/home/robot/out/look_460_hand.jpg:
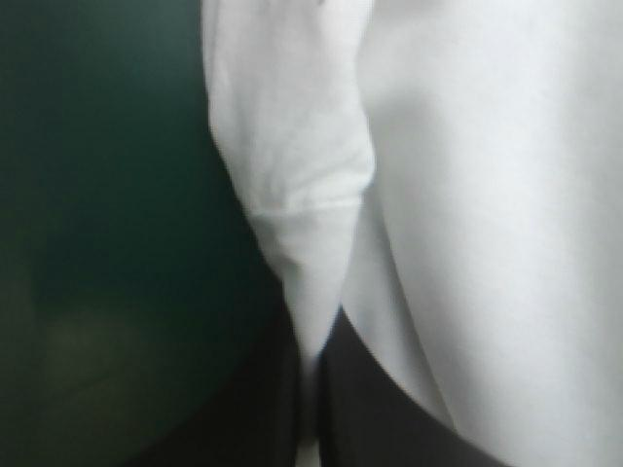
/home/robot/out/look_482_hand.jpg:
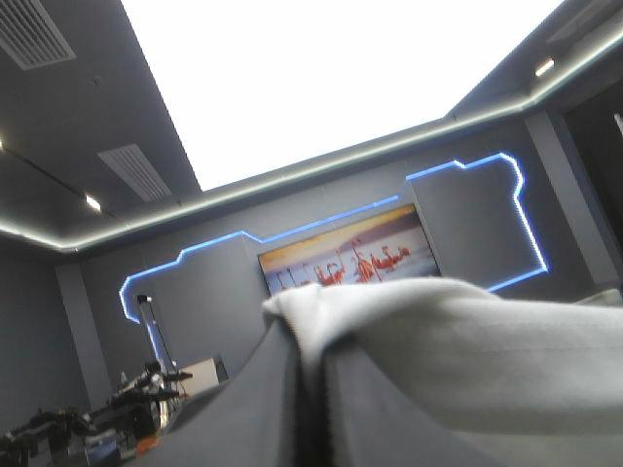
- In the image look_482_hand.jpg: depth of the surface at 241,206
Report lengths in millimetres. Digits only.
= 3145
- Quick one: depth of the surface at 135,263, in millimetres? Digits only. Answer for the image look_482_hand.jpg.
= 3052
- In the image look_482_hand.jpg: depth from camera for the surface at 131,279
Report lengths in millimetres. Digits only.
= 3021
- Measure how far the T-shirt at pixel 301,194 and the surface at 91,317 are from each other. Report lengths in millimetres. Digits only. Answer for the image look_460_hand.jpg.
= 59
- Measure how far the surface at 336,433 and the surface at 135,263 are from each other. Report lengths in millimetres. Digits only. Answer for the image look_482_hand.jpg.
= 3192
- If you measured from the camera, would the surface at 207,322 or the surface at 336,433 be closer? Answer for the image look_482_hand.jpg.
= surface at 336,433
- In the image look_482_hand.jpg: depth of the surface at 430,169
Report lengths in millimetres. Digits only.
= 3342
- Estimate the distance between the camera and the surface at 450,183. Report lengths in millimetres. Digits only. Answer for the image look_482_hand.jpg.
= 3320
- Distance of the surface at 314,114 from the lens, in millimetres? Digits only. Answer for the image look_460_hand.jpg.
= 114
